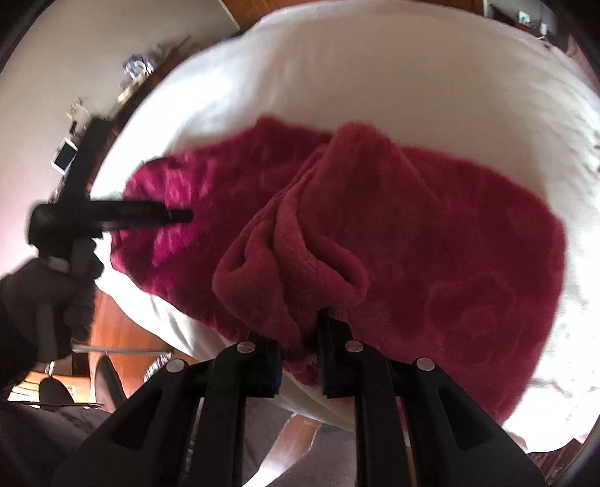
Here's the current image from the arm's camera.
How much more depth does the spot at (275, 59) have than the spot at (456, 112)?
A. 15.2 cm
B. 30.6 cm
A
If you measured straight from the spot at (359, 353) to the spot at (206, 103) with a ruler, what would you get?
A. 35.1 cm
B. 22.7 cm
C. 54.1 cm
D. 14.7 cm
C
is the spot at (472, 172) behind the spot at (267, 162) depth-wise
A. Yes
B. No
B
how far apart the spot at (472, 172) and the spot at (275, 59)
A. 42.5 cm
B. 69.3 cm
A
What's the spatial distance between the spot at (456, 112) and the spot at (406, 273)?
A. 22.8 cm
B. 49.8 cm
A
